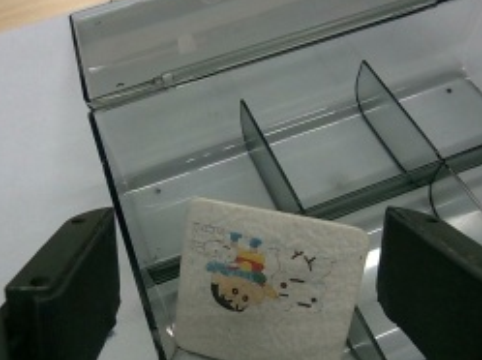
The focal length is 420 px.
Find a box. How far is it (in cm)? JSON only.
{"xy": [324, 95], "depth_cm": 20.5}
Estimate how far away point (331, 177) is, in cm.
19.3
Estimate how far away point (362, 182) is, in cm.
19.0
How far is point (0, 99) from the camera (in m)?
0.241
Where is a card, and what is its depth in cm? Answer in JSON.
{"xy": [270, 262], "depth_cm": 14.0}
